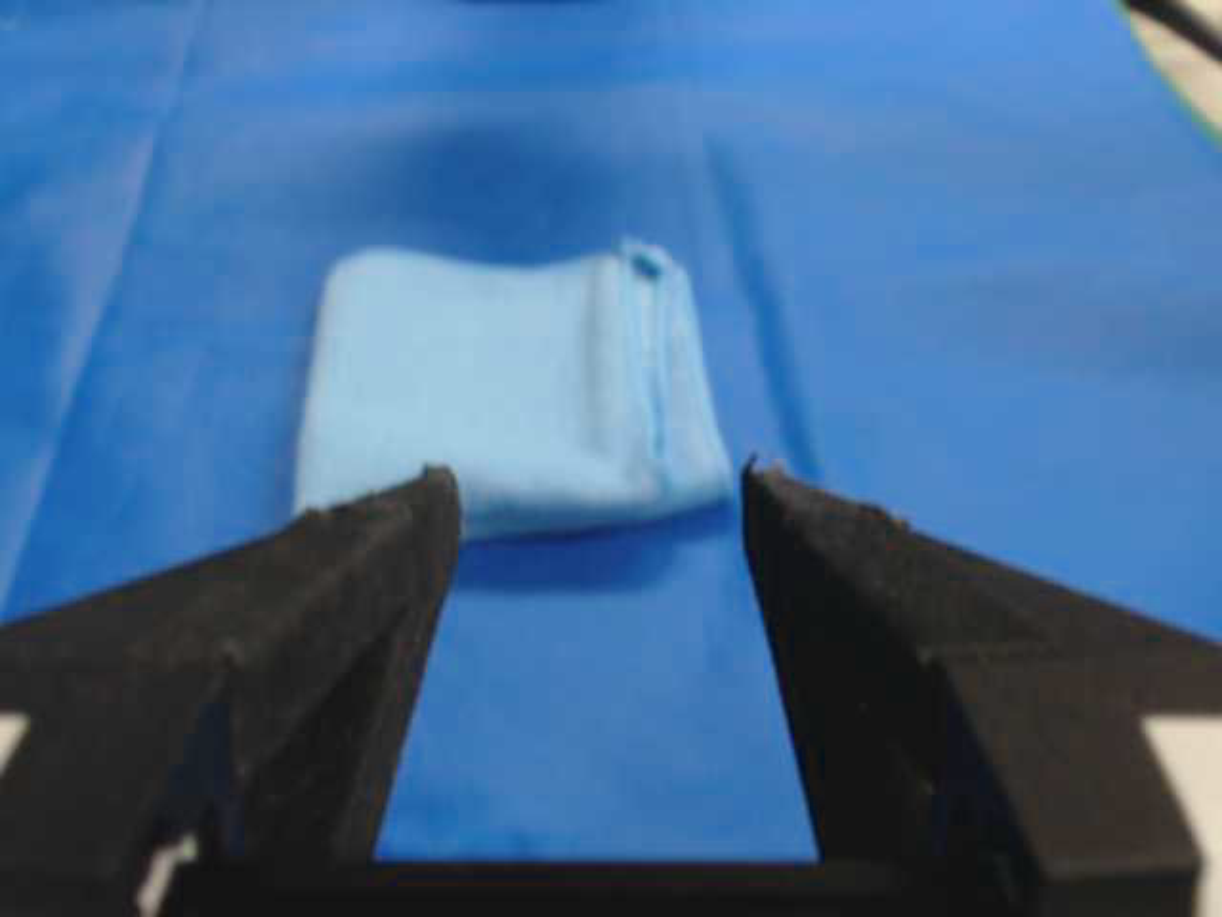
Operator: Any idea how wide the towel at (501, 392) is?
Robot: 15.4 centimeters
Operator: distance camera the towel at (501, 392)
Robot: 46.0 centimeters
